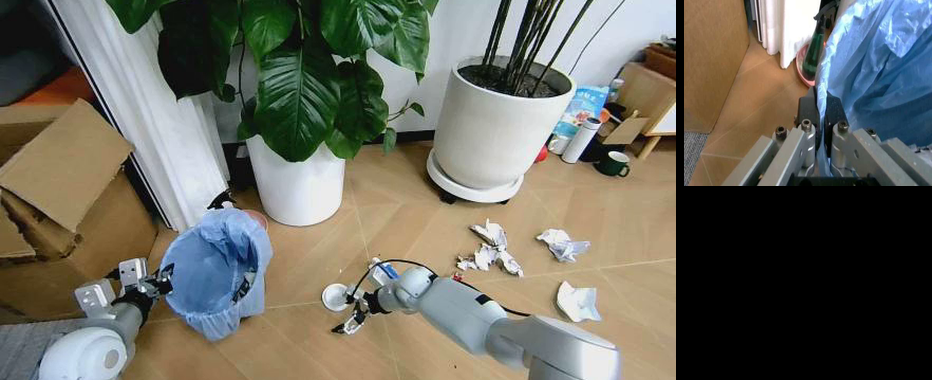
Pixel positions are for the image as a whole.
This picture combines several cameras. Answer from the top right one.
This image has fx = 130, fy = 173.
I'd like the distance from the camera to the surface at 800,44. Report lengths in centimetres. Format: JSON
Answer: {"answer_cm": 53.9}
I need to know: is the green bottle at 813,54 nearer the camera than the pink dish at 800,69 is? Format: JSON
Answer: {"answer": true}
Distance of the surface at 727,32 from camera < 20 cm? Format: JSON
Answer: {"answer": false}
